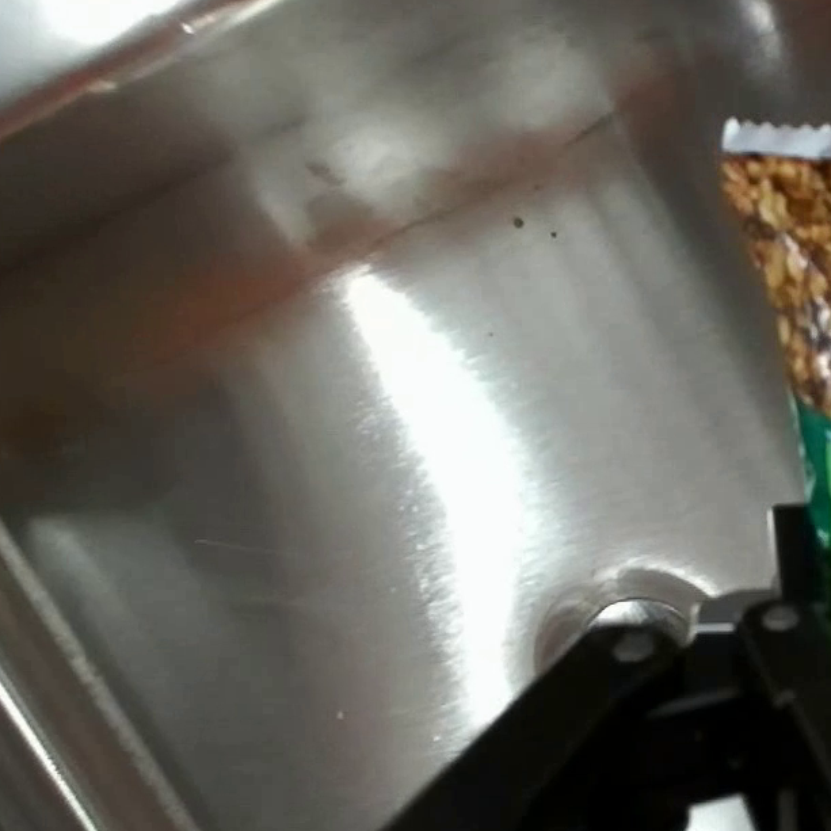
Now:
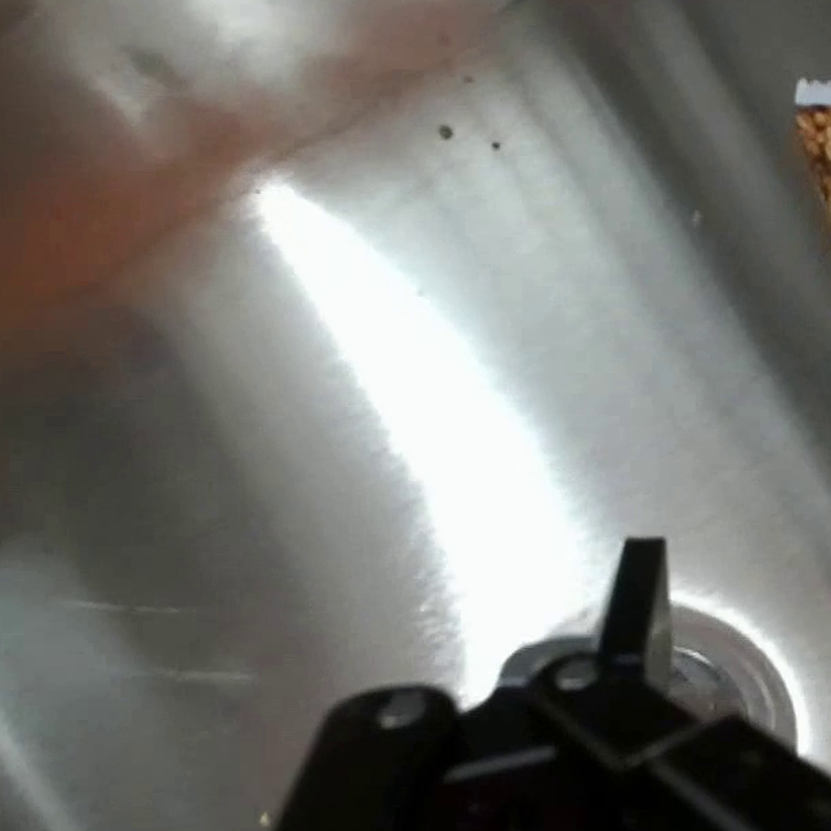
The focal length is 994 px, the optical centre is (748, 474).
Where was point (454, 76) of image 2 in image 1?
[528, 185]
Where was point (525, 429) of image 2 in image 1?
[553, 437]
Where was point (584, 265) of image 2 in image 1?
[604, 325]
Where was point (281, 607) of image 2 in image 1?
[365, 554]
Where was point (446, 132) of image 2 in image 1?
[518, 222]
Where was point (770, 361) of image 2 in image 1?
[731, 401]
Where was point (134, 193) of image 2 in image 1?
[285, 252]
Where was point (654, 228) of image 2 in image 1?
[655, 303]
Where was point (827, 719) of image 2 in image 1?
hidden
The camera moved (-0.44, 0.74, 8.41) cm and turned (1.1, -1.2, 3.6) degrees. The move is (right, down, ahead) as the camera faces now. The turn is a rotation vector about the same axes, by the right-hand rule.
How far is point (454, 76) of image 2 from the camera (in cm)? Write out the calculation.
Match in image 1: (528, 185)
Lens distortion: small
With the camera's turn undone = (528, 185) rotated by (-1.1, 1.2, -3.6) degrees = (534, 220)
Shift in y = 220 - 76 = 144 px
Pixels from centre = 220 - 474 = -254 px
Depth = (focal length * move down - pixels from centre * move ahead) / shift = (994 * 0.74 - (-254) * 8.41) / 144 = (735.56 - (-2136.14)) / 144 = 2871.7 / 144 = 19.9 cm
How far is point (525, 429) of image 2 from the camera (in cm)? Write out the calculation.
Match in image 1: (553, 437)
Lens distortion: small
With the camera's turn undone = (553, 437) rotated by (-1.1, 1.2, -3.6) degrees = (573, 468)
Shift in x = 573 - 525 = 48 px
Pixels from centre = 573 - 748 = -175 px
Depth = (focal length * move right - pixels from centre * move ahead) / shift = (994 * (-0.44) - (-175) * 8.41) / 48 = (-437.36 - (-1471.75)) / 48 = 1034.39 / 48 = 21.5 cm
